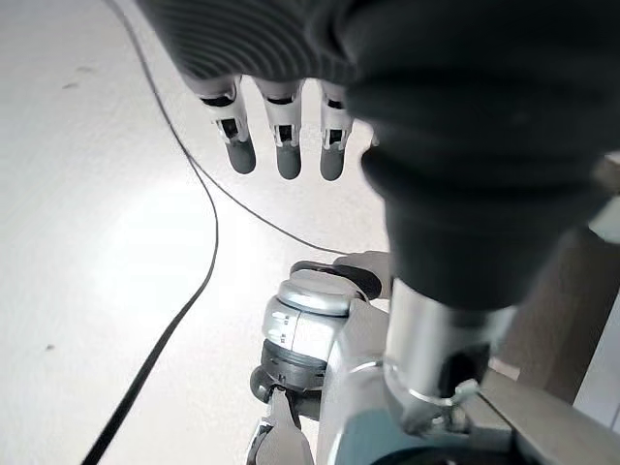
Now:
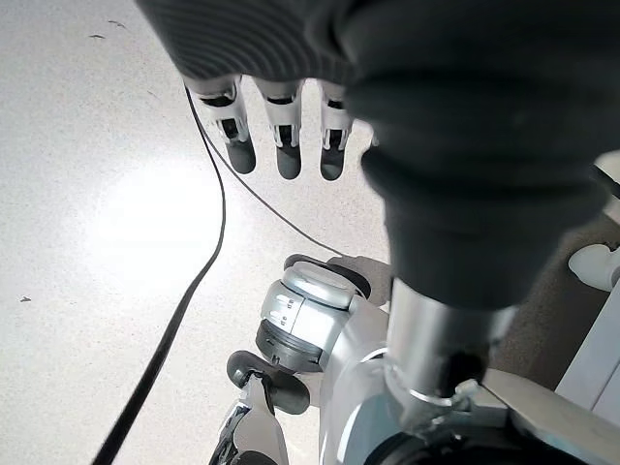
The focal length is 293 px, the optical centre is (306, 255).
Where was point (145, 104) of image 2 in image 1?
[129, 139]
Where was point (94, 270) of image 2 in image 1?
[109, 308]
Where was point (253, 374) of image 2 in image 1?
[276, 388]
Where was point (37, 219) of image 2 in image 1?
[47, 267]
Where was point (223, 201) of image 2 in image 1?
[219, 219]
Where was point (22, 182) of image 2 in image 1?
[28, 235]
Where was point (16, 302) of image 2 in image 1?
[42, 349]
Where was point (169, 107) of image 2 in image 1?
[152, 137]
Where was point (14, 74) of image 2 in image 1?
[2, 133]
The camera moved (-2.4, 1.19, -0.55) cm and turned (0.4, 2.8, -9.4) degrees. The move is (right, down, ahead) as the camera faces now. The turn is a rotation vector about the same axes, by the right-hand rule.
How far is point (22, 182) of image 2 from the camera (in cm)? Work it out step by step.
Match in image 1: (28, 235)
Lens distortion: small
Without the rotation = (28, 235) rotated by (-0.4, -2.8, 9.4) degrees = (7, 188)
Shift in x = 7 - 22 = -15 px
Pixels from centre = 7 - 306 = -299 px
Depth = (focal length * move right - pixels from centre * move ahead) / shift = (293 * (-2.4) - (-299) * (-0.55)) / (-15) = (-703.2 - 164.45) / (-15) = -867.65 / (-15) = 57.8 cm
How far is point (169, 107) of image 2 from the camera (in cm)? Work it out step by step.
Match in image 1: (152, 137)
Lens distortion: small
Without the rotation = (152, 137) rotated by (-0.4, -2.8, 9.4) degrees = (156, 111)
Shift in x = 156 - 169 = -13 px
Pixels from centre = 156 - 306 = -150 px
Depth = (focal length * move right - pixels from centre * move ahead) / shift = (293 * (-2.4) - (-150) * (-0.55)) / (-13) = (-703.2 - 82.5) / (-13) = -785.7 / (-13) = 60.4 cm
